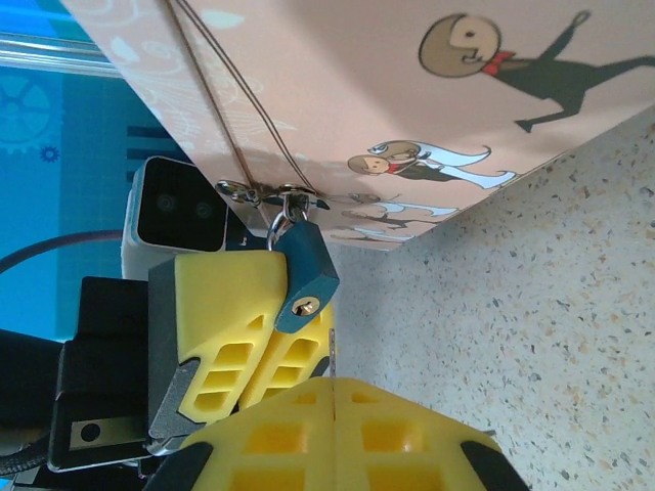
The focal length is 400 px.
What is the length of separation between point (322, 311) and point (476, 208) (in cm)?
12.1

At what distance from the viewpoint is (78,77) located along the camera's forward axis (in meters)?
0.716

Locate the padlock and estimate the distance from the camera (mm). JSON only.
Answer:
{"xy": [304, 274], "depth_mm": 111}

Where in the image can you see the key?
(333, 353)

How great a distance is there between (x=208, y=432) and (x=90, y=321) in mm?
108

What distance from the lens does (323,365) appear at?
0.140 meters

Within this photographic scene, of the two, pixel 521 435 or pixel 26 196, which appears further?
pixel 26 196

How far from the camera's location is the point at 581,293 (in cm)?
14.7

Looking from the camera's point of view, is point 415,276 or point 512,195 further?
point 415,276

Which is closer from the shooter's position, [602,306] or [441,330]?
[602,306]

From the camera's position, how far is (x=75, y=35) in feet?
2.206

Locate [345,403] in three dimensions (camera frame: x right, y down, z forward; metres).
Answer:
(0.003, 0.030, 0.077)

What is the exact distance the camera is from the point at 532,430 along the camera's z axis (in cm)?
17.0

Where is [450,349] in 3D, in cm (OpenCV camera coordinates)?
(7.1, 5.8, 23.3)

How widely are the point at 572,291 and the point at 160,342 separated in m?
0.149

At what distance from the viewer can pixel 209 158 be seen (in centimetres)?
11.8

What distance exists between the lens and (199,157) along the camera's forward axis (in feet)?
0.386

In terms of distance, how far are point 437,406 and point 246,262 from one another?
184mm

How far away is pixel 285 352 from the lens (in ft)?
0.419
